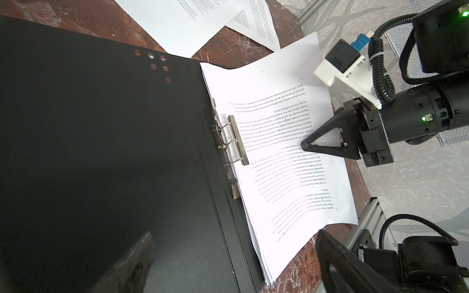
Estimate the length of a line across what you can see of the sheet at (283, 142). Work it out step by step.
Actual size ≈ 31.0 cm
Edges: (261, 59), (309, 238)
Size in the image = √((309 - 261)² + (238 - 59)²) = 185 px
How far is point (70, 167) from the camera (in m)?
0.132
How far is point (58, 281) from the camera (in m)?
0.111
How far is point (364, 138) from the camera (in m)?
0.200
